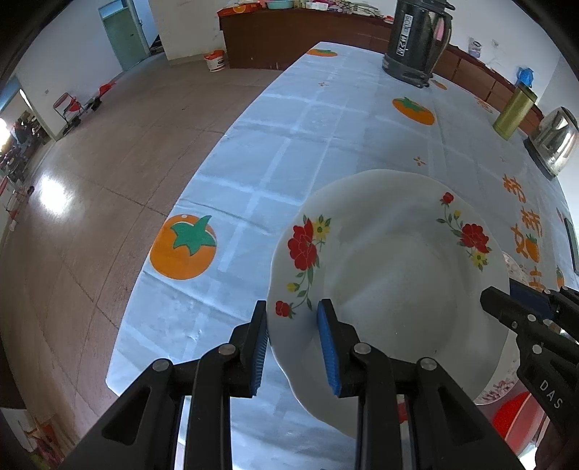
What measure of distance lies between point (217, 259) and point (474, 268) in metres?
0.23

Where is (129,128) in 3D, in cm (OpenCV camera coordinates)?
(-173.0, -128.8, 163.7)

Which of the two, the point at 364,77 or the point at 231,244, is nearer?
the point at 231,244

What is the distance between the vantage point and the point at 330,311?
10.7 centimetres

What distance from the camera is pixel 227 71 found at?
192.1 centimetres

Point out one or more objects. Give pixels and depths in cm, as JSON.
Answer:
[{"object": "table", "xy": [326, 137], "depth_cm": 28.2}, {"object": "red-flowered plate", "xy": [394, 268], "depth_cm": 14.2}]

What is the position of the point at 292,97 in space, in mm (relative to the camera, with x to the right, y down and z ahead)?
(0, -268, 326)

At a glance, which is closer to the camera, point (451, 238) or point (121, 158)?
point (451, 238)

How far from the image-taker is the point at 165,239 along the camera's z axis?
23.3cm

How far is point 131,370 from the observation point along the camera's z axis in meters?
0.18

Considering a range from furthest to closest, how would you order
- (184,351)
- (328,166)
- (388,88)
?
(388,88) > (328,166) > (184,351)

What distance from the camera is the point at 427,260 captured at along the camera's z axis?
0.14 m

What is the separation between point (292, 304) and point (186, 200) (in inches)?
8.19

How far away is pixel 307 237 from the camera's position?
129 millimetres

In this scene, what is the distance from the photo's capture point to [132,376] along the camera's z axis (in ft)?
0.57

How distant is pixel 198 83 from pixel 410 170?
2689 mm

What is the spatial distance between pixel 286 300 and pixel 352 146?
24.7 cm

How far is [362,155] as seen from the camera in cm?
27.0
